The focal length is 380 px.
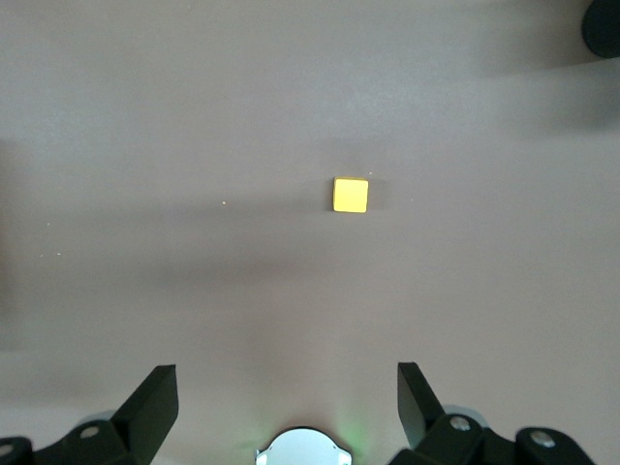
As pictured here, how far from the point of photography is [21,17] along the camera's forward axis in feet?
1.870

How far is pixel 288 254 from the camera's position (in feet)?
2.135

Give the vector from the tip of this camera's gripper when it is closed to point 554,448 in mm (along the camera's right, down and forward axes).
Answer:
(70, -7, -73)

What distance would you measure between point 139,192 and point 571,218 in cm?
72.6

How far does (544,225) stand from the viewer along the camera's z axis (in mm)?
626

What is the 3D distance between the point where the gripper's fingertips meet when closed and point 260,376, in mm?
593

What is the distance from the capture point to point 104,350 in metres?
0.707

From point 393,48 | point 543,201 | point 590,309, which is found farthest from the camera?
point 590,309

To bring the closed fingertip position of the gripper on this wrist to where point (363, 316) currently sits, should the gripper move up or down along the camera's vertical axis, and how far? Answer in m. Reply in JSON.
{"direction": "down", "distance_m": 0.088}

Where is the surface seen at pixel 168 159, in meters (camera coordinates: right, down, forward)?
(-0.238, -0.123, 0.617)

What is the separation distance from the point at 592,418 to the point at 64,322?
1.020 meters

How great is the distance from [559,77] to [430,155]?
0.731ft

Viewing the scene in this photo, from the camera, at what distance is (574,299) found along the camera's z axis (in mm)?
657

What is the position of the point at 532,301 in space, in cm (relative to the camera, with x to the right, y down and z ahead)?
(39.0, 12.0, 66.0)

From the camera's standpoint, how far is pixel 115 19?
0.567 m

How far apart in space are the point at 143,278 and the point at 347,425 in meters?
0.479

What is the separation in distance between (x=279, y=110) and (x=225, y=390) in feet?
1.732

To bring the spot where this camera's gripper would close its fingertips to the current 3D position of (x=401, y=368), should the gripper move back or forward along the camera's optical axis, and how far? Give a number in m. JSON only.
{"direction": "back", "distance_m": 0.020}

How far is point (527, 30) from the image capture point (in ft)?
1.824

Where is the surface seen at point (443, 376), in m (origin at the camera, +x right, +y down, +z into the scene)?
(0.246, 0.268, 0.701)

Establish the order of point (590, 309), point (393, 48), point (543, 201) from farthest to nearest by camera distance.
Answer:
point (590, 309)
point (543, 201)
point (393, 48)

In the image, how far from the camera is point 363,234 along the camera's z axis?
25.15 inches

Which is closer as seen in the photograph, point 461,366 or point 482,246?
point 482,246

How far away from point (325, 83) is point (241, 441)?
0.692m

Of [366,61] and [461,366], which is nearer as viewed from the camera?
[366,61]

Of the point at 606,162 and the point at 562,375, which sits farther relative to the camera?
the point at 562,375

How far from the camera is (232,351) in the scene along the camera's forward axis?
70.0 cm
